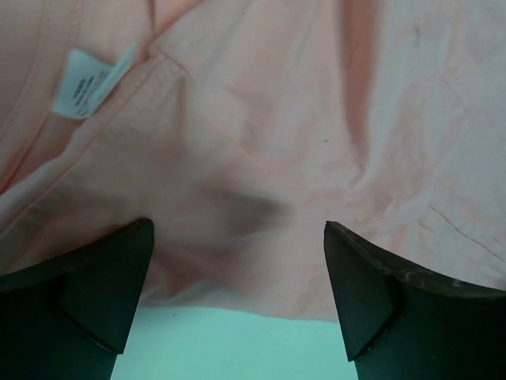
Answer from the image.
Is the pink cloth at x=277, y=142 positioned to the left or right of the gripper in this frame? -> right
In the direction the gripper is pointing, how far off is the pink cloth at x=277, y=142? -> 4.3 cm
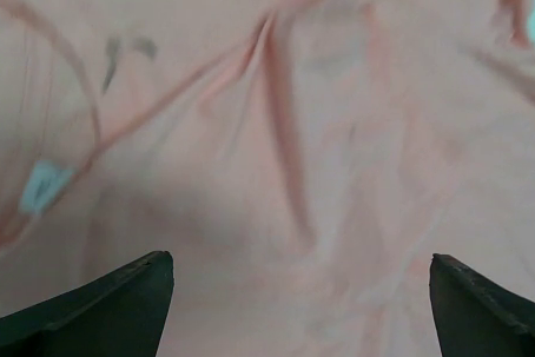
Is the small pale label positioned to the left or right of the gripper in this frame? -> left
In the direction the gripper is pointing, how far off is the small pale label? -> 7.6 cm
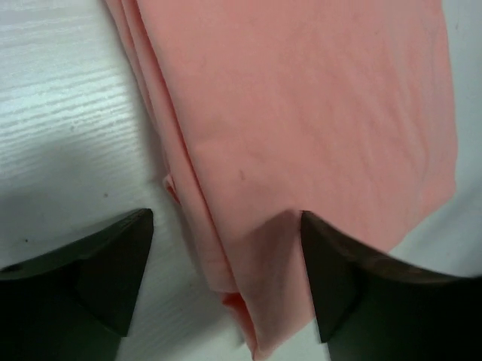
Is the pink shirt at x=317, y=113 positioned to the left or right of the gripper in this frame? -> right
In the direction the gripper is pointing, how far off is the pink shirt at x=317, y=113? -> 5.3 cm
